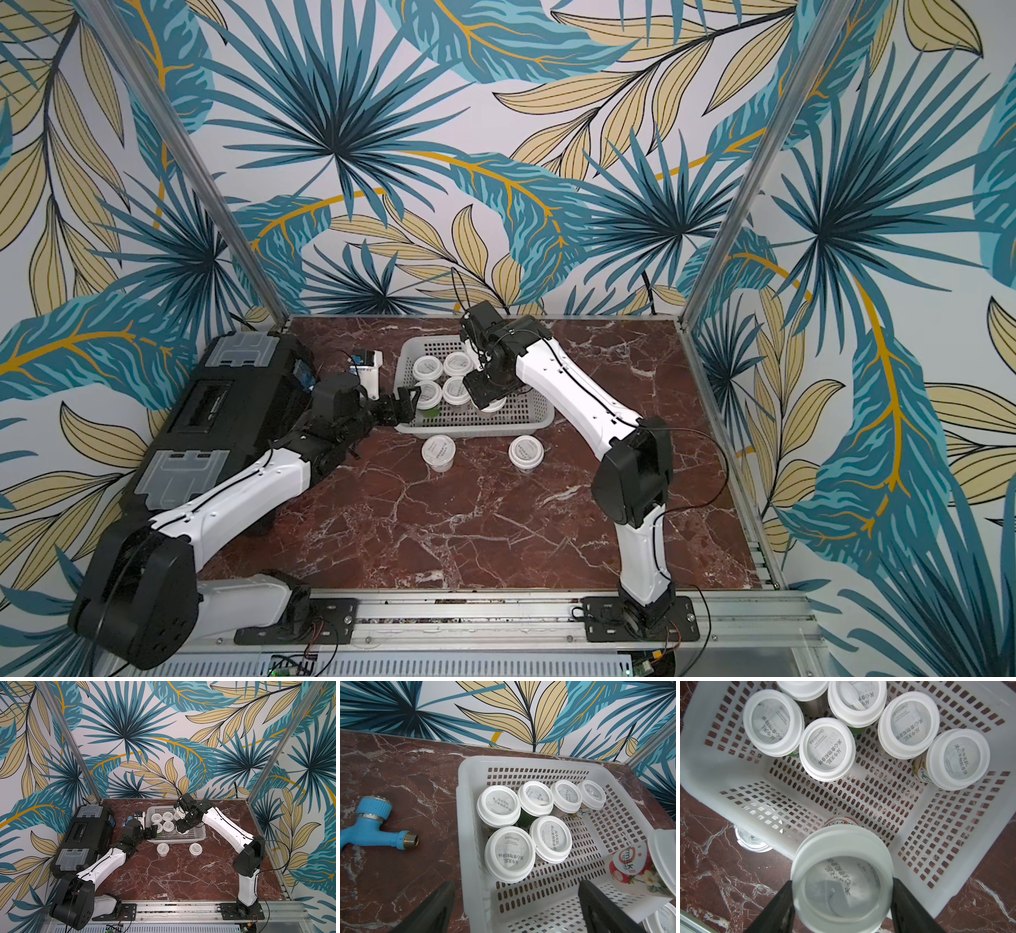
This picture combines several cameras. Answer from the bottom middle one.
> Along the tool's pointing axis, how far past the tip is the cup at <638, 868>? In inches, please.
2.0 inches.
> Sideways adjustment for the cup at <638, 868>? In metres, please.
Right by 0.140 metres.
